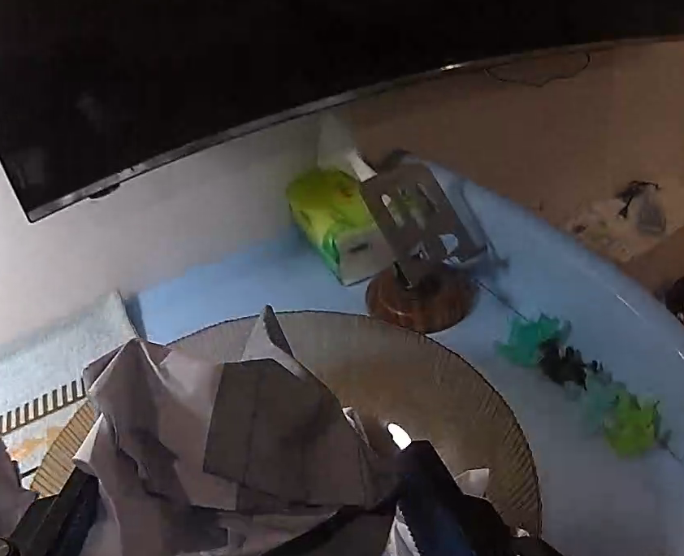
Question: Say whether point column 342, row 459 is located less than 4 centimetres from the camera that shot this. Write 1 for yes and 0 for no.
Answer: 0

